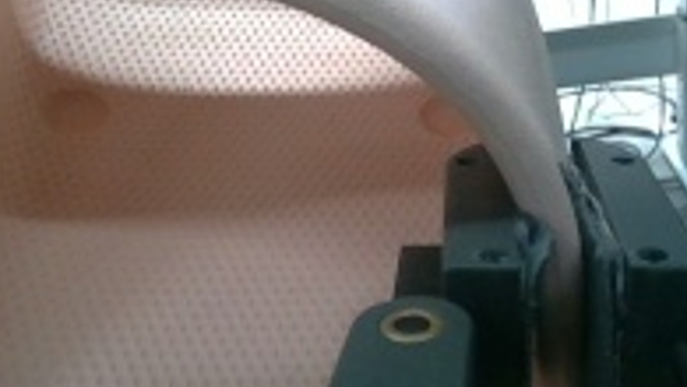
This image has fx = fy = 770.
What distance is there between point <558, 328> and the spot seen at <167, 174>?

4.8 inches.

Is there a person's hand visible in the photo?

No, there is no hand in view.

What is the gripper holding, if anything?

The curved rim of a pinkish perforated object

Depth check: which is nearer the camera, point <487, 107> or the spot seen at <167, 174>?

Point <487, 107>.

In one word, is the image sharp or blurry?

Blurry

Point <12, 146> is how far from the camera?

7.0 inches.

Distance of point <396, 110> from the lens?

7.6 inches.

